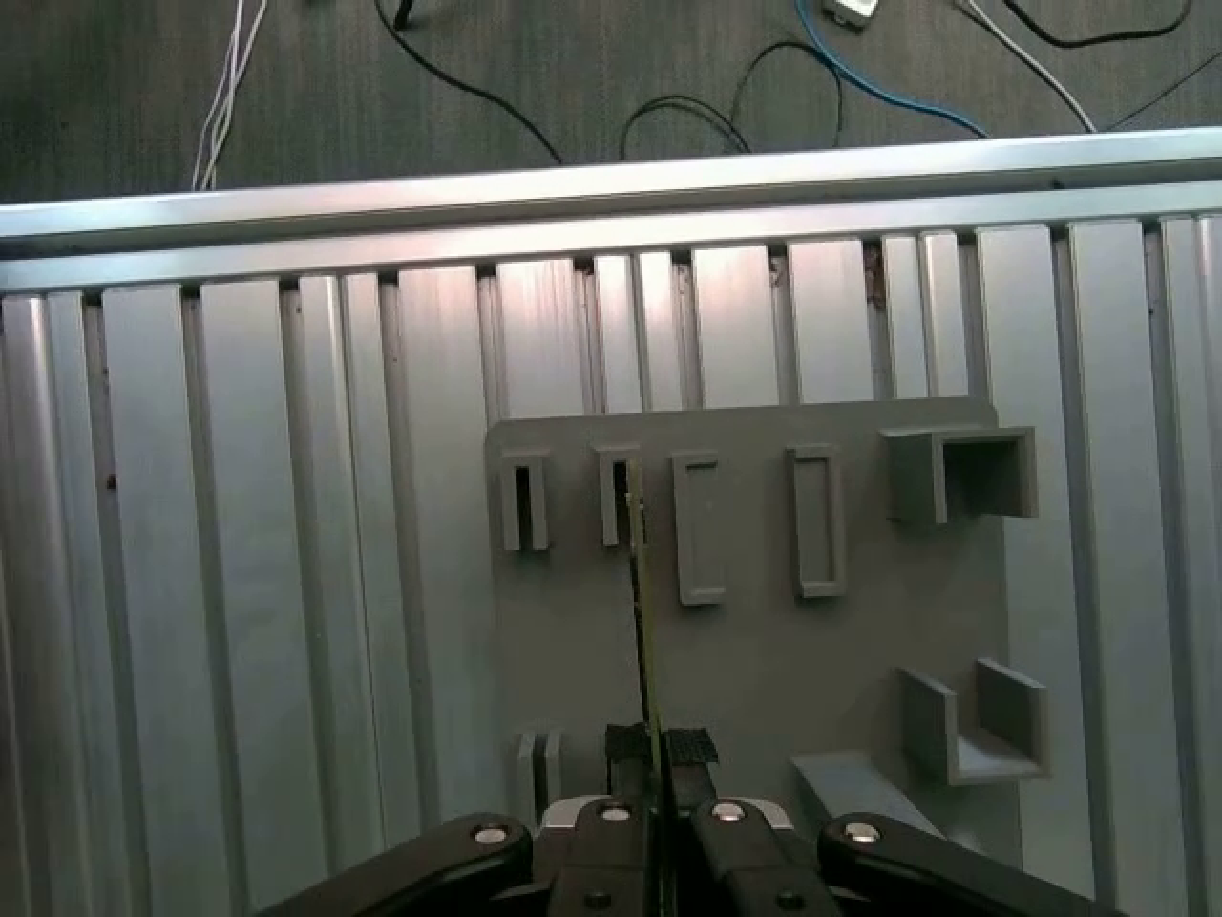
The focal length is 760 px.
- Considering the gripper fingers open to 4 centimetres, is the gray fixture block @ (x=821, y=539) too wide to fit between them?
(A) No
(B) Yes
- (A) No
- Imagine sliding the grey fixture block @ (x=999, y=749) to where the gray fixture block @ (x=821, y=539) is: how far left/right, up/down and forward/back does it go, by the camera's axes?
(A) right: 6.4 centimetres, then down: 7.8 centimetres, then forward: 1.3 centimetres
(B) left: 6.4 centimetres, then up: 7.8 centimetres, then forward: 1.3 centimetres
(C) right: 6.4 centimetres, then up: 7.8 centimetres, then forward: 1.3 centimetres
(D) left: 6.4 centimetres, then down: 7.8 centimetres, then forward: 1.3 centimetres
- (B) left: 6.4 centimetres, then up: 7.8 centimetres, then forward: 1.3 centimetres
